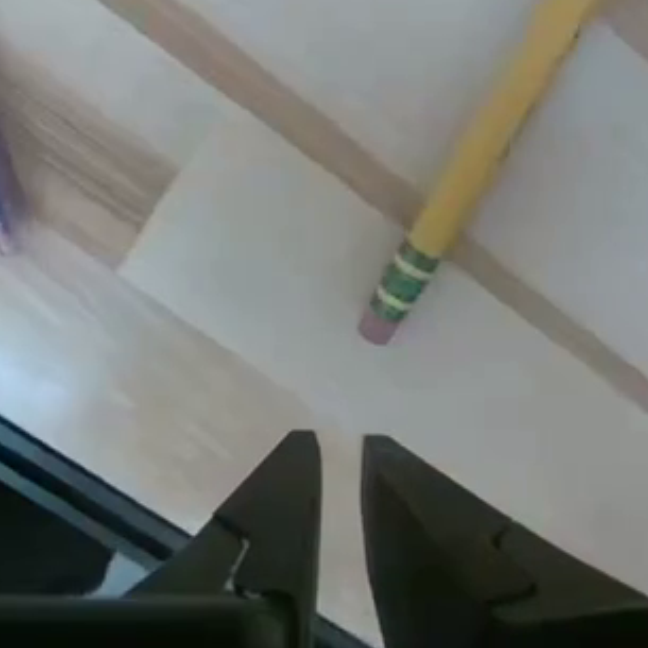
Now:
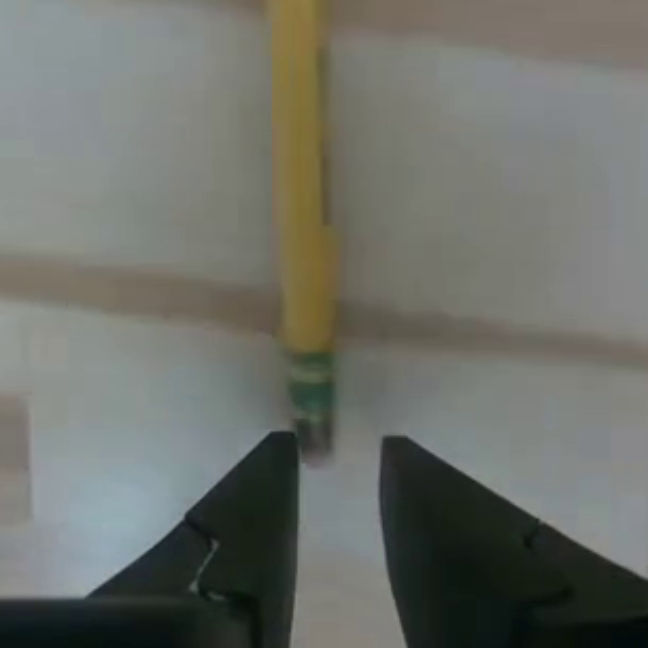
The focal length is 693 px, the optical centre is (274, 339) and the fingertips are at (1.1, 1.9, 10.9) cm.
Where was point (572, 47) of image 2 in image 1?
out of view
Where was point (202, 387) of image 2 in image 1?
[323, 237]
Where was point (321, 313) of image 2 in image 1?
[447, 231]
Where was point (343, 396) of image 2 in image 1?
[424, 296]
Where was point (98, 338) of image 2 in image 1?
[267, 154]
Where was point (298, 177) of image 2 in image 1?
[504, 113]
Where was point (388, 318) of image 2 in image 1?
[488, 260]
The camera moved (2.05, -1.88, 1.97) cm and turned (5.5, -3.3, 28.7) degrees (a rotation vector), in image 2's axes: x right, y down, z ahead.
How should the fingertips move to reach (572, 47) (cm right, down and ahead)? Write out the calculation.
Match in image 1: out of view, so can't triangulate
Depth: about 9.1 cm
Right of the camera = (x - centre x) * depth / focal length = (572 - 274) * 9.1 / 693 = 3.9 cm
Down from the camera = (y - centre y) * depth / focal length = (47 - 339) * 9.1 / 693 = -3.8 cm
From the fingertips = (right, down, depth) - fingertips = (3.9, -3.8, 9.1) - (1.1, 1.9, 10.9) = (2.8, -5.7, -1.8) cm
Between the fingers? no
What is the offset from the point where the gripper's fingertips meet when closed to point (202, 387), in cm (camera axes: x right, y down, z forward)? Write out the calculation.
Match in image 1: (323, 237)
Lens distortion: small
With the camera's turn undone = (323, 237) rotated by (-5.5, 3.3, -28.7) degrees = (322, 281)
Shift in x = 322 - 202 = 120 px
Pixels from centre = 322 - 274 = 48 px
Depth = (focal length * move right - pixels from centre * move ahead) / shift = (693 * 2.05 - 48 * 1.97) / 120 = (1420.65 - 94.56) / 120 = 1326.09 / 120 = 11.1 cm
Right of the camera = (x - centre x) * depth / focal length = (202 - 274) * 11.1 / 693 = -1.2 cm
Down from the camera = (y - centre y) * depth / focal length = (387 - 339) * 11.1 / 693 = 0.8 cm
From the fingertips = (right, down, depth) - fingertips = (-1.2, 0.8, 11.1) - (1.1, 1.9, 10.9) = (-2.3, -1.1, 0.2) cm
Between the fingers? maybe
